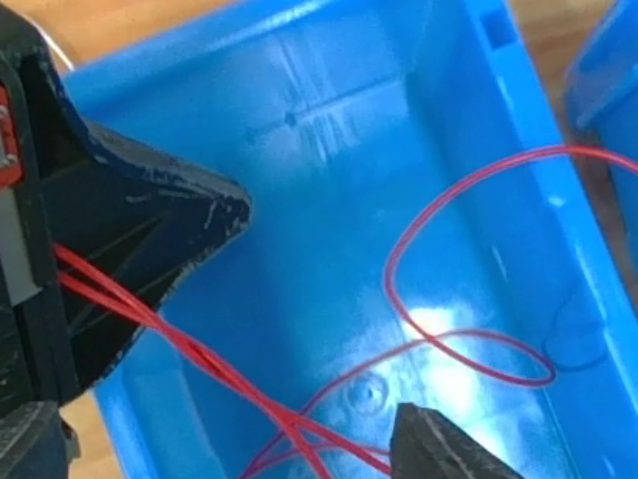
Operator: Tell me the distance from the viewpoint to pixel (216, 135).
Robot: 37.6 cm
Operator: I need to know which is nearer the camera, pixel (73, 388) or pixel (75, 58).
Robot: pixel (73, 388)
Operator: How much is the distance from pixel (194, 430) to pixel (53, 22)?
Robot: 17.6 cm
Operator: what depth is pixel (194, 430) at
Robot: 38.3 cm
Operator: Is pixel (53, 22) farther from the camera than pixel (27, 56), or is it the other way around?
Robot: pixel (53, 22)
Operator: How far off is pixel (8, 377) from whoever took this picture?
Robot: 19.7 cm
